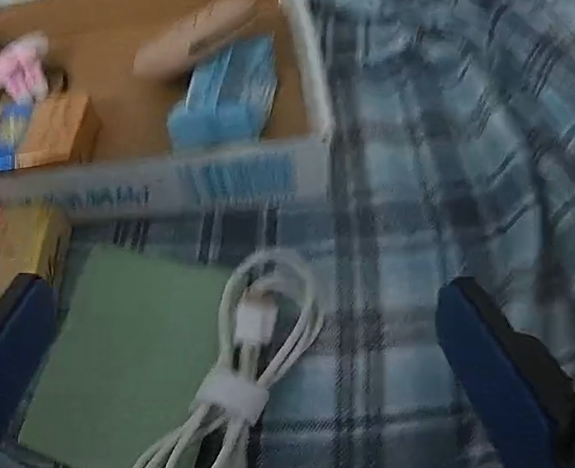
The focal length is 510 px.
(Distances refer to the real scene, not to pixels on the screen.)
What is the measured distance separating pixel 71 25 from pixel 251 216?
221 millimetres

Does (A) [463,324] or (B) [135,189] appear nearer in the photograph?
(A) [463,324]

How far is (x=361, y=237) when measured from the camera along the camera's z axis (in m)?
0.221

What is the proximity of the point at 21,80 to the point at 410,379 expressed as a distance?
11.24 inches

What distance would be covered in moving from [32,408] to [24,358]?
11.1 centimetres

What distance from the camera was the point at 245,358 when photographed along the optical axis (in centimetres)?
17.9

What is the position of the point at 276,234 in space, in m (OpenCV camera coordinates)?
(-0.005, 0.000, 0.227)

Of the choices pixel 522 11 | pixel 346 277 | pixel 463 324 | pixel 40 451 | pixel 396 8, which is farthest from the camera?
pixel 396 8

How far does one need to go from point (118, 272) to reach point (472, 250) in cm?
15.1

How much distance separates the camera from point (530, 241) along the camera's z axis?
192mm

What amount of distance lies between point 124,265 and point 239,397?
0.079 meters

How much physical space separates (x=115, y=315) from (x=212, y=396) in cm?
5.8

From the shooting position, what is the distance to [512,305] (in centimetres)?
17.7

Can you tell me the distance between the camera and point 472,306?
0.095 meters

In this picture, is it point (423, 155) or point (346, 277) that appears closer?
point (346, 277)

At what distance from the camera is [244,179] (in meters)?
0.216

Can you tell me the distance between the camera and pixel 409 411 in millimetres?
177

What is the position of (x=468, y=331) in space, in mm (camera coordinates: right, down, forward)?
(36, 20, 95)

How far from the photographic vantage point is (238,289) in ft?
0.641

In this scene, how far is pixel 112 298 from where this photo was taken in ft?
0.655

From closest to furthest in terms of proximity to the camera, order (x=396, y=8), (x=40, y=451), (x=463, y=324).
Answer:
1. (x=463, y=324)
2. (x=40, y=451)
3. (x=396, y=8)

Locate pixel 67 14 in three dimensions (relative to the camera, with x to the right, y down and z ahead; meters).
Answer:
(-0.160, -0.156, 0.319)

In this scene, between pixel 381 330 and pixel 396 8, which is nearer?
pixel 381 330
